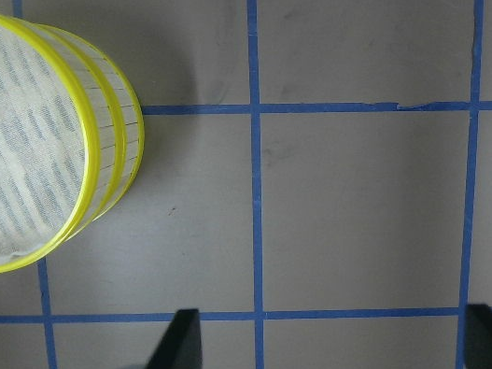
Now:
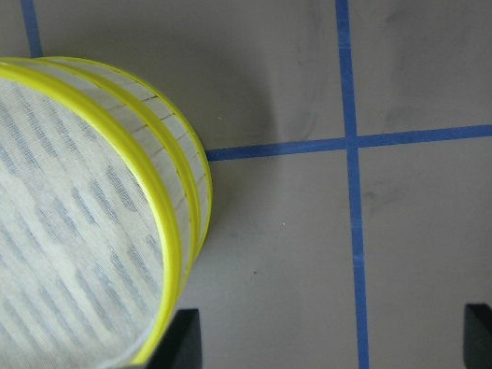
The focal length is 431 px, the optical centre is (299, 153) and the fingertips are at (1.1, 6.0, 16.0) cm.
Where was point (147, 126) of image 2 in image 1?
[88, 71]
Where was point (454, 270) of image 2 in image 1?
[332, 218]
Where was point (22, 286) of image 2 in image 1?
out of view
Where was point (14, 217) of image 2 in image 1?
out of view
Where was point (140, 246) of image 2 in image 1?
[74, 158]
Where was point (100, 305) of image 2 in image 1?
[40, 202]
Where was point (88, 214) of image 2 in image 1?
[38, 130]
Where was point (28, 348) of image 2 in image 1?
out of view
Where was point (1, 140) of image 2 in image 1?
out of view
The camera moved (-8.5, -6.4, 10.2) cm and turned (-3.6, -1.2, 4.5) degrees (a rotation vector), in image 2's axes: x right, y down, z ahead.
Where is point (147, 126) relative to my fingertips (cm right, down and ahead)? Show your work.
Match in image 1: (88, 71)
Lens distortion: small
Corrected for the turn = (88, 71) rotated by (3.6, 1.2, -4.5) degrees = (90, 60)
Shift in y = 60 - 126 = -66 px
Pixels from centre = 60 - 153 = -93 px
Depth = (focal length * move down - pixels from centre * move ahead) / shift = (431 * (-6.4) - (-93) * 10.2) / (-66) = (-2758.4 - (-948.6)) / (-66) = -1809.8 / (-66) = 27.4 cm
Right of the camera = (x - centre x) * depth / focal length = (147 - 299) * 27.4 / 431 = -9.7 cm
Down from the camera = (y - centre y) * depth / focal length = (126 - 153) * 27.4 / 431 = -1.7 cm
From the fingertips = (right, down, depth) - fingertips = (-9.7, -1.7, 27.4) - (1.1, 6.0, 16.0) = (-10.8, -7.7, 11.4) cm
Is that point where the fingertips would close? no
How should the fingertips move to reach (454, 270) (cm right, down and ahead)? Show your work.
Match in image 1: (332, 218)
Lens distortion: small
Corrected for the turn = (332, 218) rotated by (3.6, 1.2, -4.5) degrees = (345, 188)
Shift in x = 345 - 454 = -109 px
Pixels from centre = 345 - 299 = 46 px
Depth = (focal length * move right - pixels from centre * move ahead) / shift = (431 * (-8.5) - 46 * 10.2) / (-109) = (-3663.5 - 469.2) / (-109) = -4132.7 / (-109) = 37.9 cm
Right of the camera = (x - centre x) * depth / focal length = (454 - 299) * 37.9 / 431 = 13.6 cm
Down from the camera = (y - centre y) * depth / focal length = (270 - 153) * 37.9 / 431 = 10.3 cm
From the fingertips = (right, down, depth) - fingertips = (13.6, 10.3, 37.9) - (1.1, 6.0, 16.0) = (12.5, 4.3, 21.9) cm
Is that point where the fingertips would close? no
